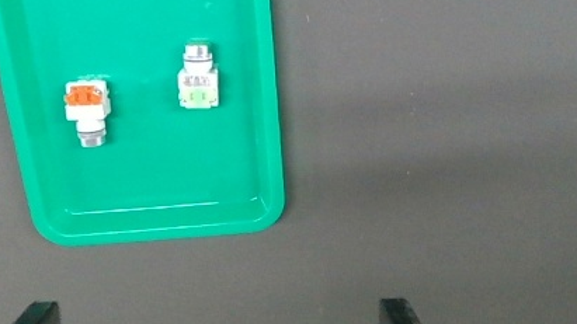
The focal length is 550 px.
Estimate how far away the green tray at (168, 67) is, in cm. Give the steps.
Physical span: about 26.2 cm
Endpoints: (2, 83), (273, 58)
Apparent span = sqrt((273 - 2)^2 + (83 - 58)^2) = 272 px
Depth = focal length * physical span / apparent span = 550 * 26.2 / 272 = 53.0 cm
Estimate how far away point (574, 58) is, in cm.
54.7
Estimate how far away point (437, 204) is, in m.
0.593
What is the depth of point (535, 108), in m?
0.562
